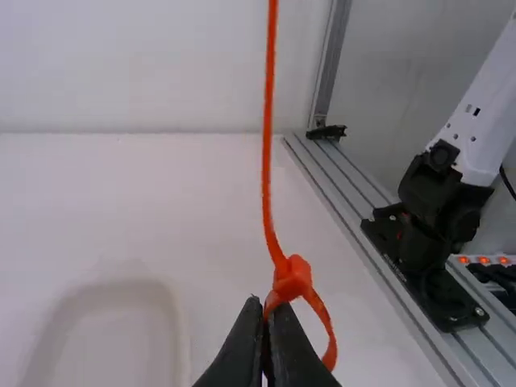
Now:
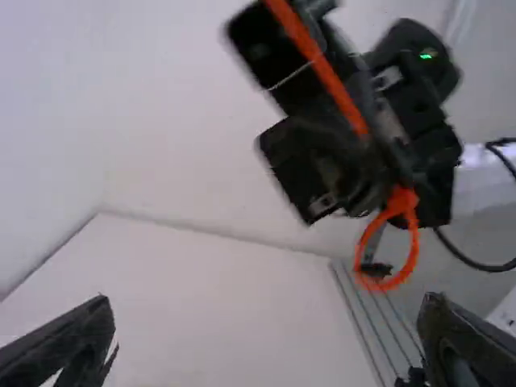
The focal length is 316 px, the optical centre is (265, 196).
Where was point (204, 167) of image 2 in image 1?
[113, 49]
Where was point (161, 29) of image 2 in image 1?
out of view
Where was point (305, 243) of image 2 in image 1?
[253, 122]
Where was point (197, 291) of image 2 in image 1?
[139, 188]
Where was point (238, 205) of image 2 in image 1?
[168, 92]
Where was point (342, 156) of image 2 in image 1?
out of view
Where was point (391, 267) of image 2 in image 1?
[344, 127]
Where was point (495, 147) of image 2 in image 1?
moved
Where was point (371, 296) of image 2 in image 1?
[329, 159]
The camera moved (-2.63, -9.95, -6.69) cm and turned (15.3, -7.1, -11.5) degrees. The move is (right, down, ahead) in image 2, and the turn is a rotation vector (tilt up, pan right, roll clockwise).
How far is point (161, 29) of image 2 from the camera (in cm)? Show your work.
Match in image 1: out of view, so can't triangulate
Estimated depth ≈ 72.4 cm
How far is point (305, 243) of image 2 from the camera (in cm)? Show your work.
Match in image 1: (253, 122)
Lens distortion: small
Without the rotation = (253, 122) rotated by (-15.3, 7.1, 11.5) degrees = (298, 210)
Parallax in y = 210 - 243 = -33 px
Pixels from centre = 210 - 196 = 14 px
Depth = (focal length · move down - pixels from centre · move ahead) / parallax = (316 · (-9.95) - 14 · (-6.69)) / (-33) = (-3144.2 - (-93.66)) / (-33) = -3050.54 / (-33) = 92.4 cm
